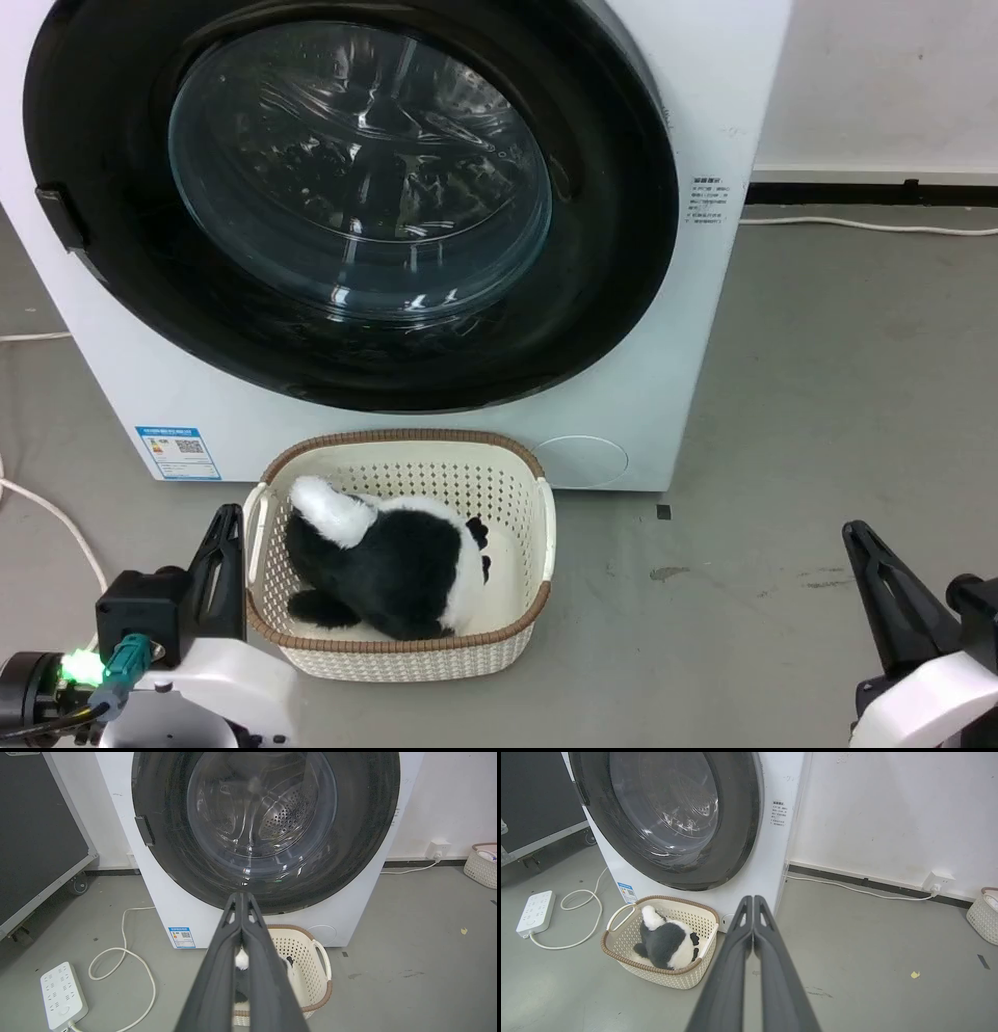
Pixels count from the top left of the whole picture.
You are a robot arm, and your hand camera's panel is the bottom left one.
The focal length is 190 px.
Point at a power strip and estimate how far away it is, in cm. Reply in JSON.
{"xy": [62, 995], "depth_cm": 56.0}
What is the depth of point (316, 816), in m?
0.42
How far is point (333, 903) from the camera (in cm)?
52.2
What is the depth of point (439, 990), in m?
0.53
